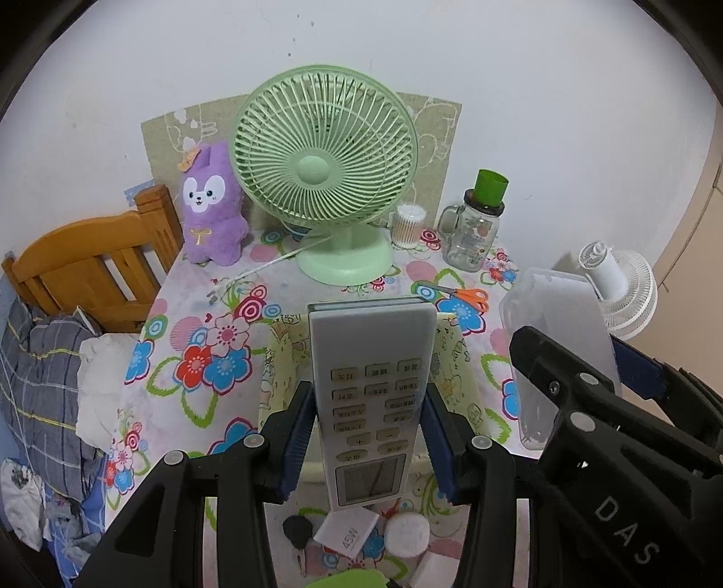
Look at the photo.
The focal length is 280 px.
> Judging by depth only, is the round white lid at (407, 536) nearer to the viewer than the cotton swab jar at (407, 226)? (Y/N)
Y
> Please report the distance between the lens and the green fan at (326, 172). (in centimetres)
25.7 centimetres
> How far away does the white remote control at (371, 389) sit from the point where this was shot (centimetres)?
9.8 centimetres
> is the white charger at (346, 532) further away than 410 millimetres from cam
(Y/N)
N
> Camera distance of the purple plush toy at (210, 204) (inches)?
15.1 inches
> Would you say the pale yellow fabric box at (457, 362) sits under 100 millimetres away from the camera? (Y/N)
N
